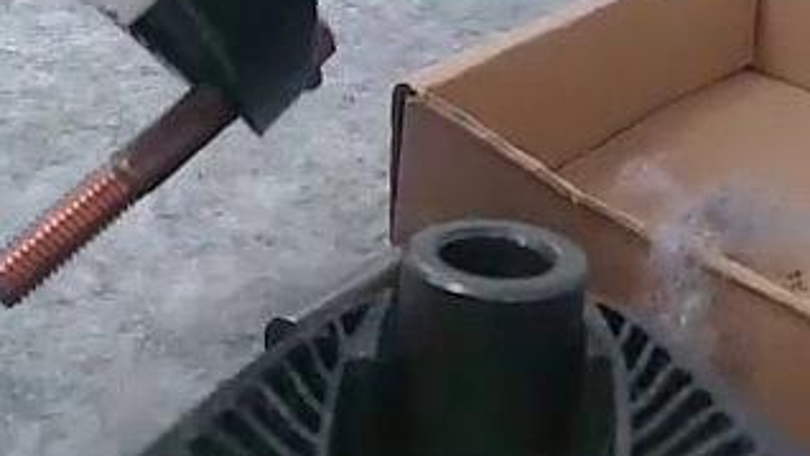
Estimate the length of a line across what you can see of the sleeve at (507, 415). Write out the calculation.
Real size ≈ 1.8 cm
Endpoints: (395, 403), (585, 424)
Size in pixels = √((585 − 395)² + (424 − 403)²) = 191 px
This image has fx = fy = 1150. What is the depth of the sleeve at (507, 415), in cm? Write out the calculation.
Depth = focal length × real size / size in pixels = 1150 × 1.8 / 191 = 10.8 cm
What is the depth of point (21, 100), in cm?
29.9
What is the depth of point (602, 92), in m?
0.287
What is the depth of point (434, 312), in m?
0.104
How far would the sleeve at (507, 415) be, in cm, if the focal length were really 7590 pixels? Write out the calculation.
Depth = focal length × real size / size in pixels = 7590 × 1.8 / 191 = 71.5 cm
